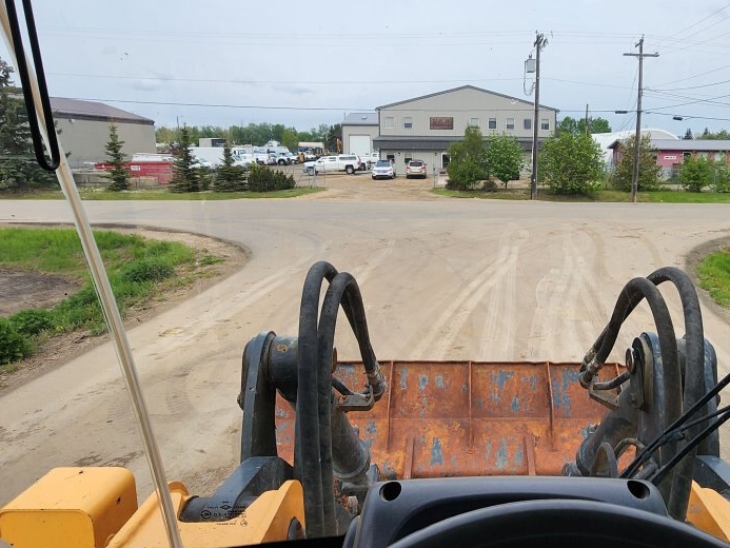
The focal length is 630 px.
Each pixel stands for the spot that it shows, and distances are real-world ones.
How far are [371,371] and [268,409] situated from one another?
46cm

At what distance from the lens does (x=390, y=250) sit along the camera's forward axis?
40.8ft

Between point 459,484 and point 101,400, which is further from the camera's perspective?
point 101,400

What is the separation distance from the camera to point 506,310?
8.57 metres

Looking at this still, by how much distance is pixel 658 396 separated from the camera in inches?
71.3

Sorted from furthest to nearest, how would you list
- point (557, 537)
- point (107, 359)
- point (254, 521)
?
1. point (107, 359)
2. point (254, 521)
3. point (557, 537)

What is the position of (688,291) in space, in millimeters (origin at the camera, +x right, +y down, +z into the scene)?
(925, 52, 1664)

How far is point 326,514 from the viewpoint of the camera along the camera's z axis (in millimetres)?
1904

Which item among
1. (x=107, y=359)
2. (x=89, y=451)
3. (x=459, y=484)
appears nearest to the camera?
(x=459, y=484)

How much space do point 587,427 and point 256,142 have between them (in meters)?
16.3

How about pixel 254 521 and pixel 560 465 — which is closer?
pixel 254 521

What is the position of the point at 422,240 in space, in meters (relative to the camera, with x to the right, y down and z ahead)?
(1.30, -0.72, 13.53)

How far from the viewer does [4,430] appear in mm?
6028

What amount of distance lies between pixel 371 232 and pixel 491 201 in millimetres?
9849

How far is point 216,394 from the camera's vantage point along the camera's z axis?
20.5 feet

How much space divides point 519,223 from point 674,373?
1477 centimetres

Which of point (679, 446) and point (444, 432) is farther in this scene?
point (444, 432)

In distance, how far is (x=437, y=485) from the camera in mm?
941

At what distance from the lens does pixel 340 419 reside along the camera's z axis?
2423 millimetres

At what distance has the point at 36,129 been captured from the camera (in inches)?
40.8

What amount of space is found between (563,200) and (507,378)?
22197 millimetres

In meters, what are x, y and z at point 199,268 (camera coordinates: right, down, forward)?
(-2.65, -0.11, 11.28)

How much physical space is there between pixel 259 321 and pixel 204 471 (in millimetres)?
3535
